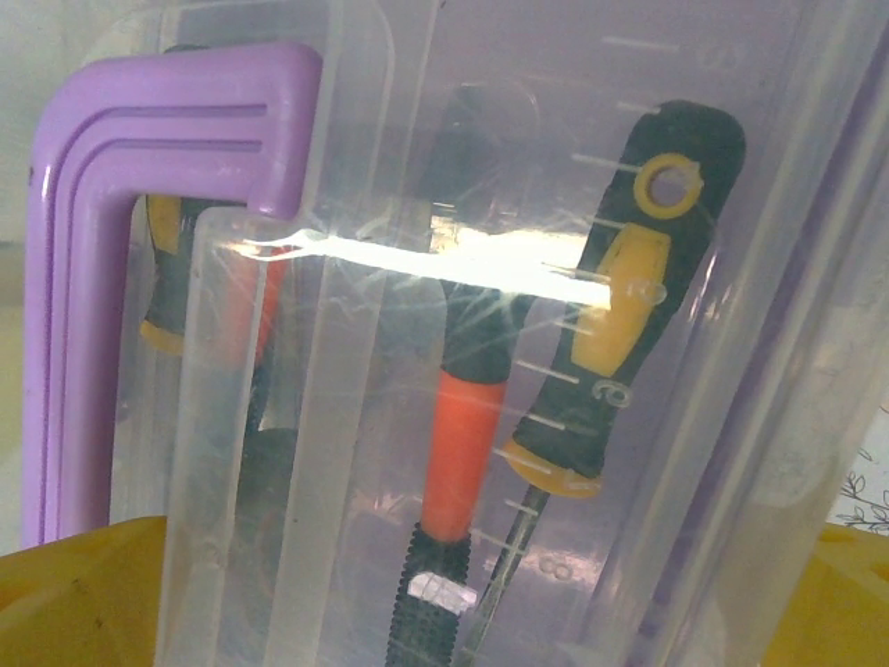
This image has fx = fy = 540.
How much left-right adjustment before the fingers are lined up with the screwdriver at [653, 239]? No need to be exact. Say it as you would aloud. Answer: right three centimetres
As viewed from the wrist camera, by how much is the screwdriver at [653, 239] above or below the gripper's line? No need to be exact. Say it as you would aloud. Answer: up five centimetres
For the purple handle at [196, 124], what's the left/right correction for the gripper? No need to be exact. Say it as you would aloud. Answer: left four centimetres
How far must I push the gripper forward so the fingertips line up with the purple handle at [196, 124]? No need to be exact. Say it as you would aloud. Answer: two centimetres
